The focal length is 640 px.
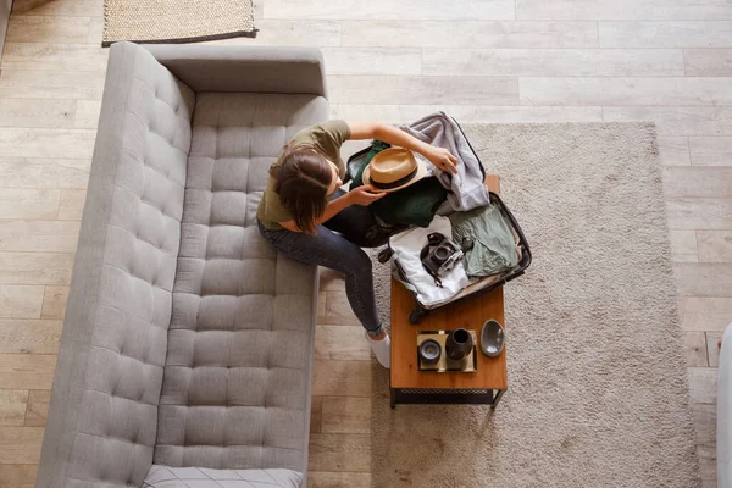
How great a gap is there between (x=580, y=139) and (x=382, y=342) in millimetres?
1367

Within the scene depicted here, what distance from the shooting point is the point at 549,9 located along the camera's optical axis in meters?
3.25

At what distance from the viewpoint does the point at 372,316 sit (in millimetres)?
2473

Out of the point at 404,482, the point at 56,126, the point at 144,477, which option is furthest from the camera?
the point at 56,126

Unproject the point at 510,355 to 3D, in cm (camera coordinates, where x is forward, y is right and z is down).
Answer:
(270, 61, 47)

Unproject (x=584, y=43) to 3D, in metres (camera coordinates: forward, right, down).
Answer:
(3.20, 1.09, -0.99)

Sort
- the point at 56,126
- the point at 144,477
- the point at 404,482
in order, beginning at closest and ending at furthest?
the point at 144,477, the point at 404,482, the point at 56,126

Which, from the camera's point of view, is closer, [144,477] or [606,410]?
[144,477]

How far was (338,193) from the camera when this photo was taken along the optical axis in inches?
97.1

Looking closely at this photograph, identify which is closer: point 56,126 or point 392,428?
point 392,428

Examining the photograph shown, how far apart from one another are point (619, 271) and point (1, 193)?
2.81 m

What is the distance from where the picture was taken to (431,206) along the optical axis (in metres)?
2.29

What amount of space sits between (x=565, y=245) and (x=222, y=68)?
1.63m

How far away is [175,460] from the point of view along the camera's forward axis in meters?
2.17

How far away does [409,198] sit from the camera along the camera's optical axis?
90.5 inches

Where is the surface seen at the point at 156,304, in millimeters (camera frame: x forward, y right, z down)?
(2260, -733, 212)

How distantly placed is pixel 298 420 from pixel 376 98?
163cm

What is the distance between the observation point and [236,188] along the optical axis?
2.52 metres

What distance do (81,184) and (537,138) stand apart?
2137 mm

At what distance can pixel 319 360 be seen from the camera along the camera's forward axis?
8.98ft

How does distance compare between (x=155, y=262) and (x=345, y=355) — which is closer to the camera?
(x=155, y=262)

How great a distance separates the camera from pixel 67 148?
10.0 feet

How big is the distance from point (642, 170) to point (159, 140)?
2.12m
